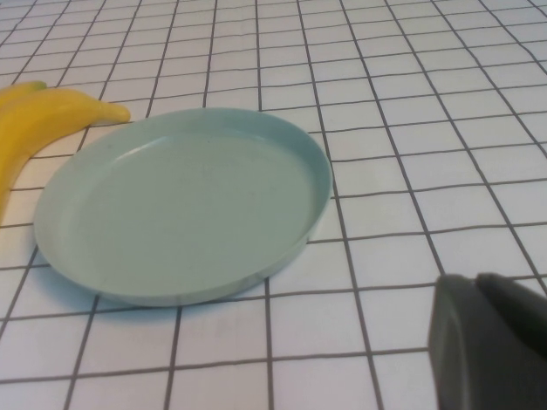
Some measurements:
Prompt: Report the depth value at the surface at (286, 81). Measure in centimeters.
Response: 47.8

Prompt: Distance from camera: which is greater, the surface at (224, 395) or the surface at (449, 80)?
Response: surface at (449, 80)

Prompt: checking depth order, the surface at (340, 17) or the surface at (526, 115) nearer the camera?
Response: surface at (526, 115)

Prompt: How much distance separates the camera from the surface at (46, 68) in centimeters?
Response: 54.2

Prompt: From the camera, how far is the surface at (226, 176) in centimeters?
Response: 37.7

